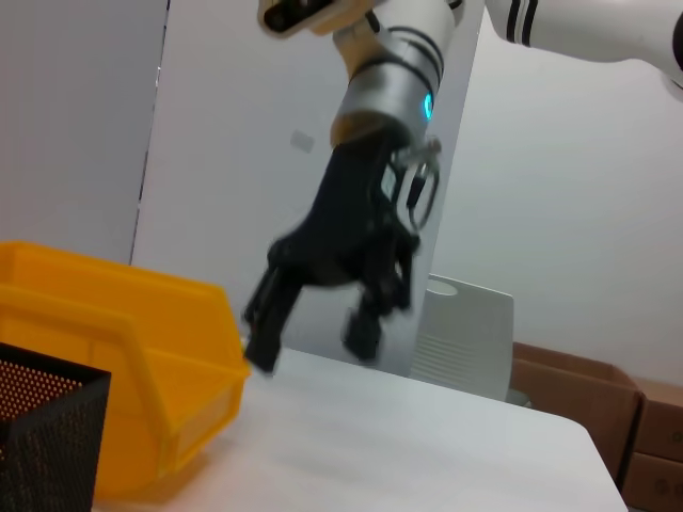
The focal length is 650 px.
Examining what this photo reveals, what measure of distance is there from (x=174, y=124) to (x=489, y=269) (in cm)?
185.6

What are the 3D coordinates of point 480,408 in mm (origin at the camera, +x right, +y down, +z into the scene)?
(160, 164, 716)

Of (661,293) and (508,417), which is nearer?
(508,417)

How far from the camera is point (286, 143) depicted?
33.49 inches

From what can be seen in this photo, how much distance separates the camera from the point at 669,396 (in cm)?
233.3

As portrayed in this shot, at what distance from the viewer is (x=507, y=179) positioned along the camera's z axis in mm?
2439

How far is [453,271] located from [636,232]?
2.261 ft

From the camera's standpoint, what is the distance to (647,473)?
224.9cm

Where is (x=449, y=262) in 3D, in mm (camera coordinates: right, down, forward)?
(447, 15, 2517)

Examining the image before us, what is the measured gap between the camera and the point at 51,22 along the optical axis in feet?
2.080

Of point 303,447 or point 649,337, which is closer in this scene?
point 303,447

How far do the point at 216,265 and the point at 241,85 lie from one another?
0.238 meters

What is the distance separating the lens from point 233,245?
2.868 feet

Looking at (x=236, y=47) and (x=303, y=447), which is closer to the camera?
(x=303, y=447)

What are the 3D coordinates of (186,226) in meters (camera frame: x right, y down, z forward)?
(-0.199, -0.044, 0.874)

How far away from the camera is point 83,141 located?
2.368 ft

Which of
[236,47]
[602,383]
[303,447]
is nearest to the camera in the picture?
[303,447]

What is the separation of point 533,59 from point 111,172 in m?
1.958

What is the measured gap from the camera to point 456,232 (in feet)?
8.173

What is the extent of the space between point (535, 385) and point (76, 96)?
2.176 meters

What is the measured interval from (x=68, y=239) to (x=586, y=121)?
2.106m

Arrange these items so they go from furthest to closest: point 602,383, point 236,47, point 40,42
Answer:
point 602,383
point 236,47
point 40,42

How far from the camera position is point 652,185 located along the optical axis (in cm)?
241.7
